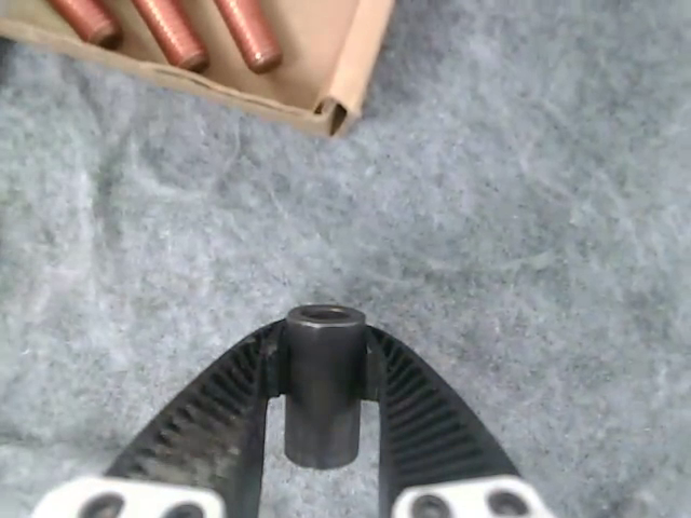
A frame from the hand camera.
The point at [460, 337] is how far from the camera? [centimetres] It's about 13.3 cm away.
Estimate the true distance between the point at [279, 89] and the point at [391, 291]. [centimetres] Straight line: 6.1 cm.
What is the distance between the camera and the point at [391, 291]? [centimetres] The depth is 13.1 cm.
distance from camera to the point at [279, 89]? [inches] Looks like 5.0 in.
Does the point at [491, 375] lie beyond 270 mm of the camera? No.
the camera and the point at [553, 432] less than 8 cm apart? No.
